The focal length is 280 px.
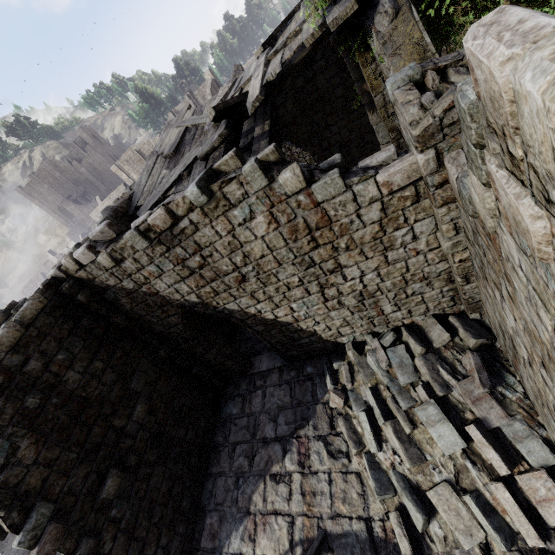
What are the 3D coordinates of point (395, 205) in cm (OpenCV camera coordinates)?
(210, -129, 496)

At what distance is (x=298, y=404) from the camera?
28.2 ft

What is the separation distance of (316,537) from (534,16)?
8485mm

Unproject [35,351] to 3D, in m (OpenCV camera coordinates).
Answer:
(-5.76, 1.76, 6.59)

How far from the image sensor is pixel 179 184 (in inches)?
380

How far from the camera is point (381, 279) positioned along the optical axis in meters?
6.35

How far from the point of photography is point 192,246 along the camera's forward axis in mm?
6211

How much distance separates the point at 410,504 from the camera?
17.3 ft

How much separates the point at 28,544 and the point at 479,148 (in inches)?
375

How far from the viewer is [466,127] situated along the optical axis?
6.54 ft

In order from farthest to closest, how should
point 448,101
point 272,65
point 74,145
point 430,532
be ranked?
point 74,145 > point 272,65 > point 430,532 > point 448,101

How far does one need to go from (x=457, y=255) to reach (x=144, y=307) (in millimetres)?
7846

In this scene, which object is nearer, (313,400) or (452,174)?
(452,174)

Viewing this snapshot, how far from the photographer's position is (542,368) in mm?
3336

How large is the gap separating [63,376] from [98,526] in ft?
11.6

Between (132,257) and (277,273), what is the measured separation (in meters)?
3.50

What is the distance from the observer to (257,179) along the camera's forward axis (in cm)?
488

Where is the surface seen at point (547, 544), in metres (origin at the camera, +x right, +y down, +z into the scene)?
(4.31, 4.26, 4.43)

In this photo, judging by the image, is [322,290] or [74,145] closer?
[322,290]

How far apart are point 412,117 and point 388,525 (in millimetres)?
7525

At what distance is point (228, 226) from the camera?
18.8ft

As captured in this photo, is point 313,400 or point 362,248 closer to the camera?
point 362,248

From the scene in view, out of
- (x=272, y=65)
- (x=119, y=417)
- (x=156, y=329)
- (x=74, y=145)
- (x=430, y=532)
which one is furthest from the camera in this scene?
(x=74, y=145)
